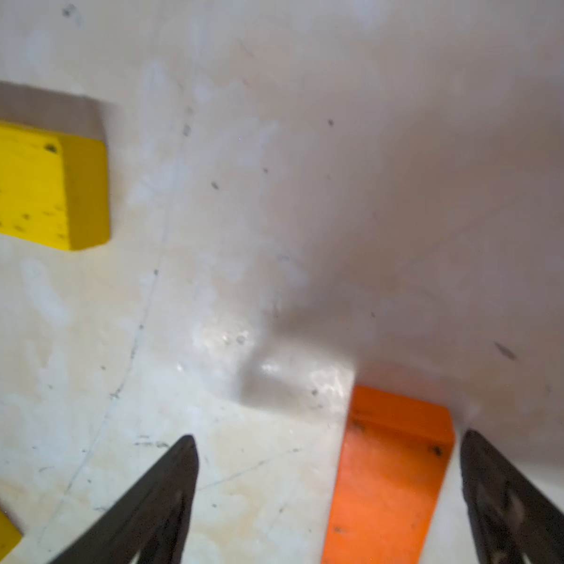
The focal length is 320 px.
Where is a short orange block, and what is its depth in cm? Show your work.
Pixel: (399, 431)
Edge pixels: (337, 474), (438, 494)
Size in pixels = √((438 − 337)² + (494 − 474)²) = 103 px
Actual size ≈ 2.9 cm
Depth = focal length × actual size / size in pixels = 320 × 2.9 / 103 = 9.0 cm
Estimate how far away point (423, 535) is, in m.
0.096
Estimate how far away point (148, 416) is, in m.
0.121
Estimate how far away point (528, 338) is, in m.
0.088
